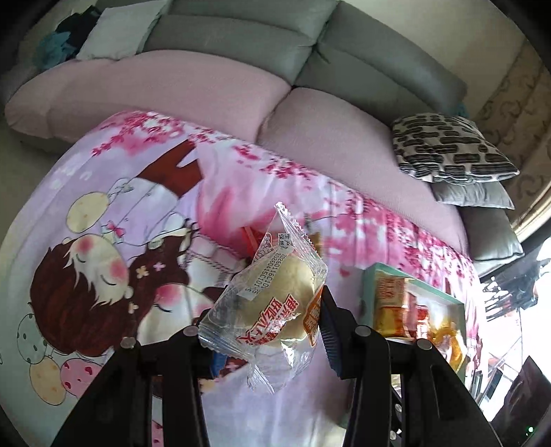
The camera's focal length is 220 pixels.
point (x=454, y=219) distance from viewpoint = 0.523m
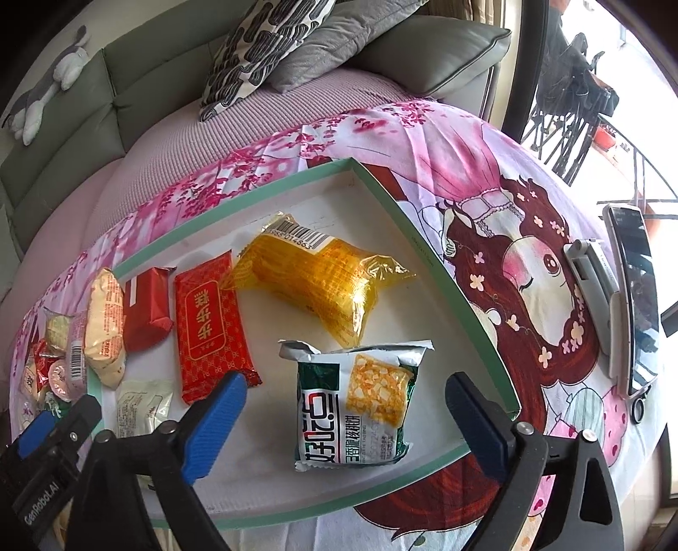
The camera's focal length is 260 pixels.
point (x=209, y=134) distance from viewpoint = 0.335m
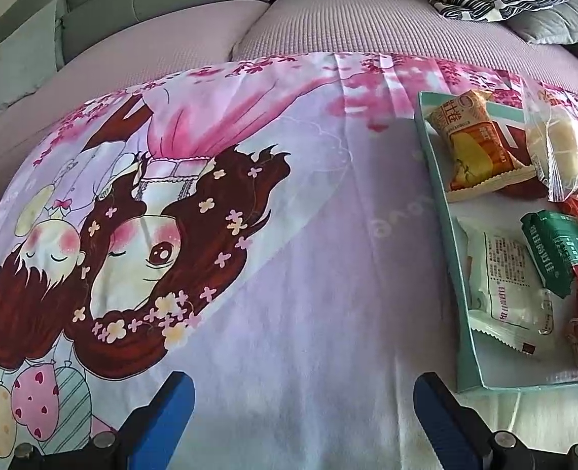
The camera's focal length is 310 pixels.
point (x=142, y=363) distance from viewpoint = 0.162m
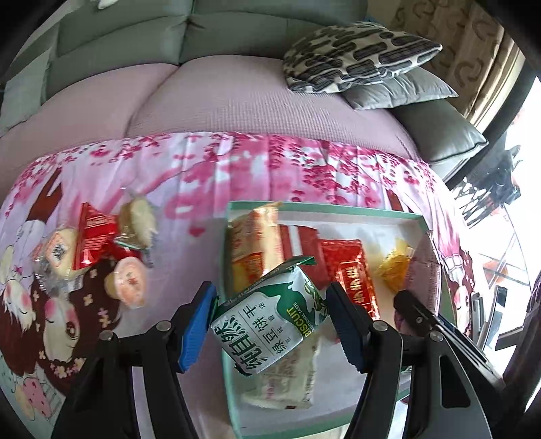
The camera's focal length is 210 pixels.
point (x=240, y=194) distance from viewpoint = 0.249m
